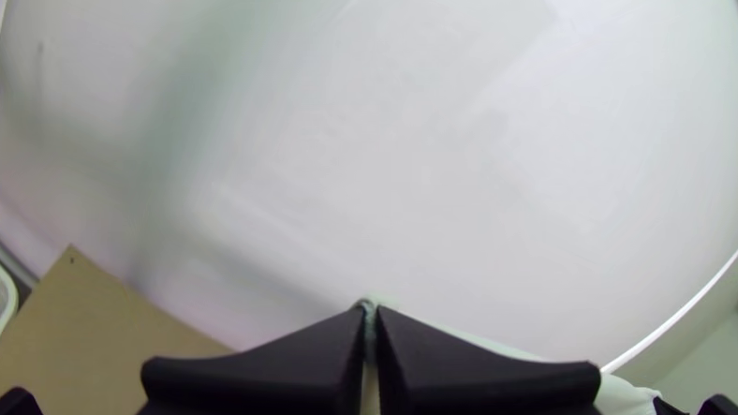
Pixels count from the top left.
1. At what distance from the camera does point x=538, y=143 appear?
Approximately 15.4 inches.
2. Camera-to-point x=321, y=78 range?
Approximately 13.6 inches.
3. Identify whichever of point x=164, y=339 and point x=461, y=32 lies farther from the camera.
Point x=164, y=339.
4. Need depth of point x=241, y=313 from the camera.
Approximately 21.6 inches.
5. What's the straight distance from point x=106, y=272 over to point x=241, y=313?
Approximately 10.5 inches.
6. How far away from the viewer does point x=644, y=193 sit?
Approximately 16.8 inches.
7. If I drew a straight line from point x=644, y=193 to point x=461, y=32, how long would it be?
Approximately 17.3 inches.
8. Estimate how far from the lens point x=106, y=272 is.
Approximately 15.9 inches.
